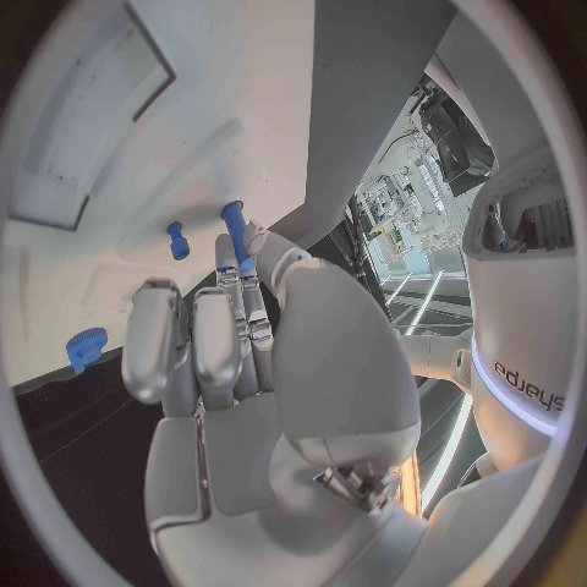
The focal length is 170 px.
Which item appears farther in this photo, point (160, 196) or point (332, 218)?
point (332, 218)

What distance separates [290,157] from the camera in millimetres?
129

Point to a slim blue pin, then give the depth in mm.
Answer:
[235, 234], 128 mm

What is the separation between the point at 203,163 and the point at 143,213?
0.05 m

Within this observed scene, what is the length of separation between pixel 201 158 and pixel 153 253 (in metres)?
0.08

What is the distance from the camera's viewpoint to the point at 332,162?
0.577 ft

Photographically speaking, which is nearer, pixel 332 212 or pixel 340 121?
pixel 340 121

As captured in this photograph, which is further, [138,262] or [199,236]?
[199,236]

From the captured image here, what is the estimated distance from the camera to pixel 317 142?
130 millimetres

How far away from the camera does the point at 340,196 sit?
307 mm

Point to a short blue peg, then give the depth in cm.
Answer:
(179, 239), 10.1 cm

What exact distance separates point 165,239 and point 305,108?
132 millimetres

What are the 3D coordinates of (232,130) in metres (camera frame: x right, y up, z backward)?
(-0.032, 0.076, -0.076)

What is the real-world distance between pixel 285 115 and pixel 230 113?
0.04m

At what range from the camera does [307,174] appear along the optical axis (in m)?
0.17

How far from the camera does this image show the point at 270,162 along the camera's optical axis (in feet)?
0.39

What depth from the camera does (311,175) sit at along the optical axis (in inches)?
7.00

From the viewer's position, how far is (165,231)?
10.3 cm

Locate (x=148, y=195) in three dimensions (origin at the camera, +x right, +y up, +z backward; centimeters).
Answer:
(-8.0, 4.5, -6.9)
